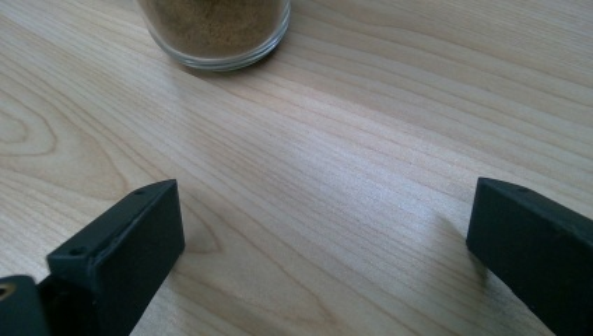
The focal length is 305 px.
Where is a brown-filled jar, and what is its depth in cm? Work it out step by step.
Pixel: (213, 28)
Endpoints: (152, 35), (282, 35)
Apparent size = 282 - 152 = 130 px
Real size ≈ 3.9 cm
Depth = focal length × real size / apparent size = 305 × 3.9 / 130 = 9.2 cm
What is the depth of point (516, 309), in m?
0.068
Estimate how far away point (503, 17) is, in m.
0.112
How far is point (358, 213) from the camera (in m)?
0.078
